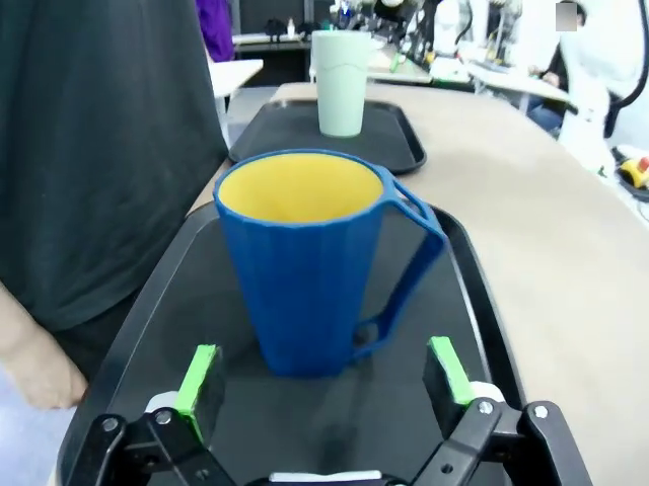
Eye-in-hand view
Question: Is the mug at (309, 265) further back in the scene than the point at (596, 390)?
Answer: No

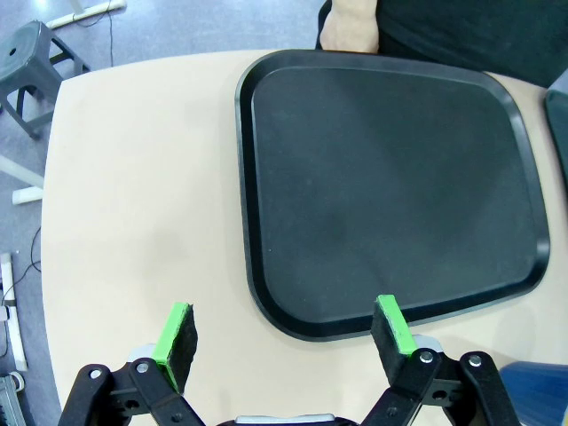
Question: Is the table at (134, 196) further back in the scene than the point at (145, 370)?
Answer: Yes

